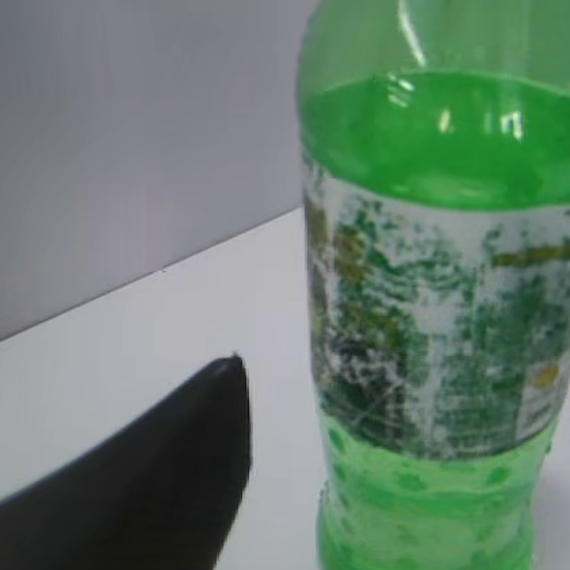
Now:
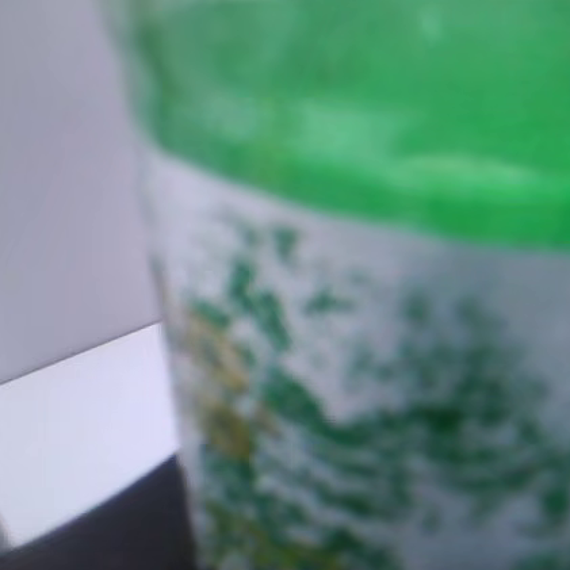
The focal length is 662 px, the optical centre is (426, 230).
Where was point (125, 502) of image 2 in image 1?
on the gripper
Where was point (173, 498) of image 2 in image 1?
on the gripper
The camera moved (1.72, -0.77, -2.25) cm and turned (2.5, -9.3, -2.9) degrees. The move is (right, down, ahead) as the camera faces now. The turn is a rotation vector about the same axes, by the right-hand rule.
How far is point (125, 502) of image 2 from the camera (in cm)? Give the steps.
Match in image 1: it moves with the camera, so can't triangulate
Depth by eye ≈ 7.4 cm
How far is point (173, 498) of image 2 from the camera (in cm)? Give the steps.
Match in image 1: it moves with the camera, so can't triangulate
Depth by eye ≈ 7.5 cm
